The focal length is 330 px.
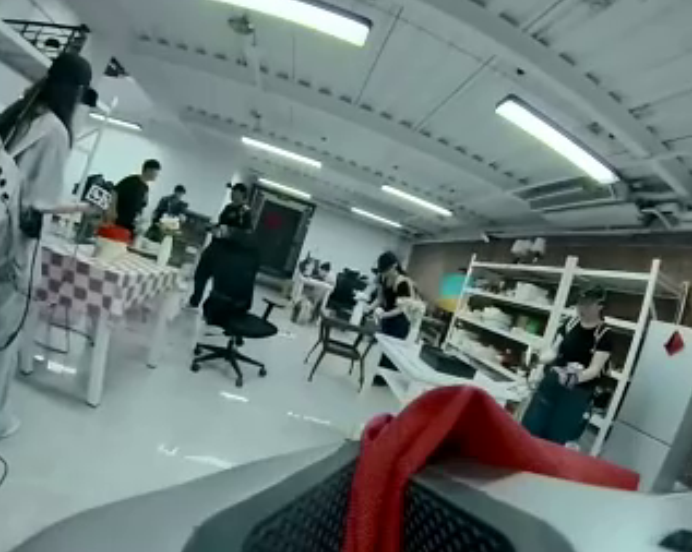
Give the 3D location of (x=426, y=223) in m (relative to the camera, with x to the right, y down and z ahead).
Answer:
(1.271, -0.836, 5.073)

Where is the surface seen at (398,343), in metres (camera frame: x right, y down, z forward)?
(0.330, 0.431, 2.036)

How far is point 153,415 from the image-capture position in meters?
1.628

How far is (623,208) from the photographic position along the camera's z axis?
8.361 ft

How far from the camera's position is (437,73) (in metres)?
2.338

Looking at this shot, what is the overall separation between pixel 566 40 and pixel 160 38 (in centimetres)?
371.0

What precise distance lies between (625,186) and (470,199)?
7.383ft

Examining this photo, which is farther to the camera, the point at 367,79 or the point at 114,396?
the point at 367,79

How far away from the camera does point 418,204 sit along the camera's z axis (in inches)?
192.02

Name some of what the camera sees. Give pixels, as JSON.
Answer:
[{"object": "red tablecloth", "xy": [378, 531]}]

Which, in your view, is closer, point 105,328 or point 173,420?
point 105,328

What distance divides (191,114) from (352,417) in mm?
4909

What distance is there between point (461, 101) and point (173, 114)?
4244mm

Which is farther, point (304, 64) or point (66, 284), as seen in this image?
point (304, 64)

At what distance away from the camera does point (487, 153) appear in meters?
3.326

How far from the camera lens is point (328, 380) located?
317.0 centimetres

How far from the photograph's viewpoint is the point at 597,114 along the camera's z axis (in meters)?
1.737

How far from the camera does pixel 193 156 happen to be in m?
4.858
